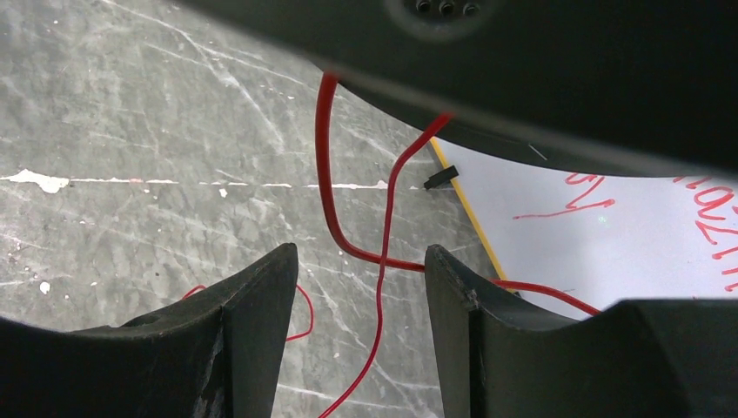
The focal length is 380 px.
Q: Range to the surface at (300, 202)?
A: About 36.9 cm
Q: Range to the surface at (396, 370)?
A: About 35.3 cm
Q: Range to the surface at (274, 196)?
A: About 36.1 cm
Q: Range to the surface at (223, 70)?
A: About 38.1 cm
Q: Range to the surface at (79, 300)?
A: About 27.5 cm
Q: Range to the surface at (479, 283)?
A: About 10.0 cm
